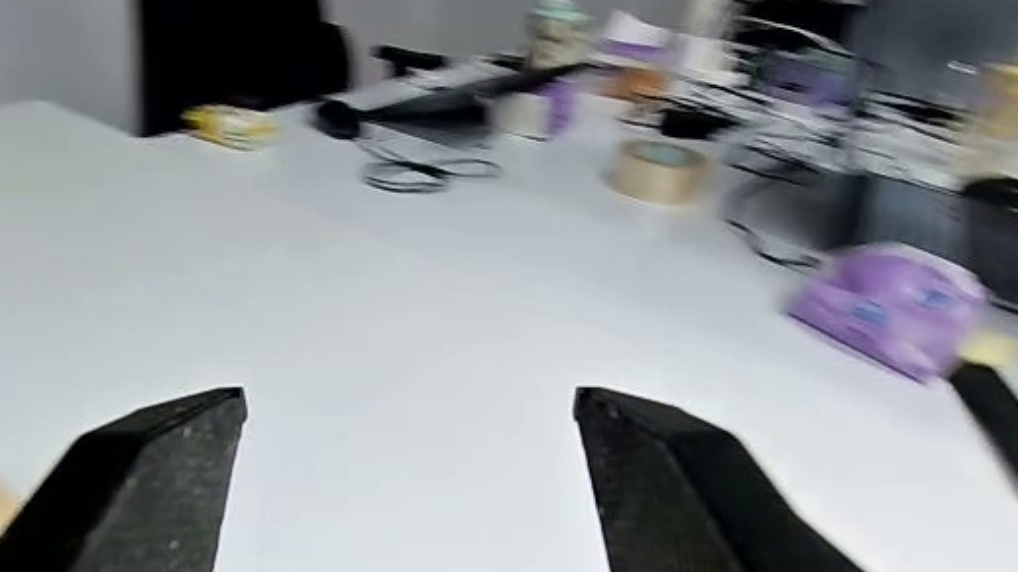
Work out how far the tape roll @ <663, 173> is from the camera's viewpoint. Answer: 71.6 cm
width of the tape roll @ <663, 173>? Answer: 10.4 cm
